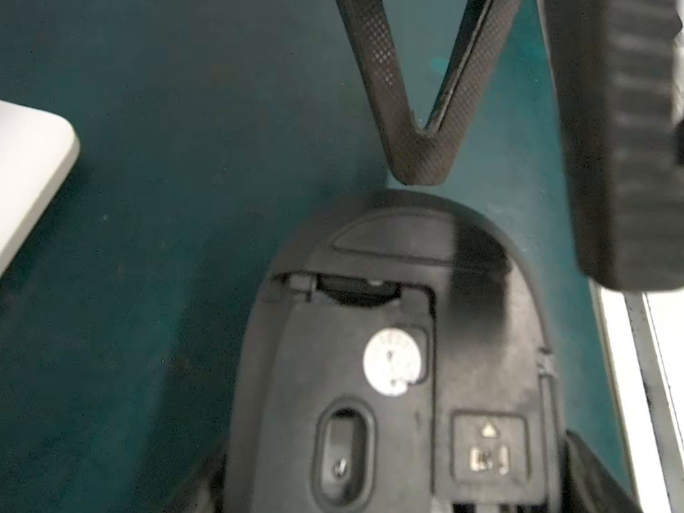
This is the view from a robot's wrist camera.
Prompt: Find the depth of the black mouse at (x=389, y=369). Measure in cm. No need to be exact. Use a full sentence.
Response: From where the picture was taken, the black mouse at (x=389, y=369) is about 8 centimeters away.

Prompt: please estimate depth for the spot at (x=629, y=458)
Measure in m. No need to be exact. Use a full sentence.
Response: The z-distance from the camera to the spot at (x=629, y=458) is 0.13 meters.

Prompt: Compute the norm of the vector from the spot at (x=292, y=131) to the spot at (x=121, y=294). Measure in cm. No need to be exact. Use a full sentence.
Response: The actual distance between the spot at (x=292, y=131) and the spot at (x=121, y=294) is close to 7 centimeters.

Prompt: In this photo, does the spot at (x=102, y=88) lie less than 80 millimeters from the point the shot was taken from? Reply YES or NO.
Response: NO

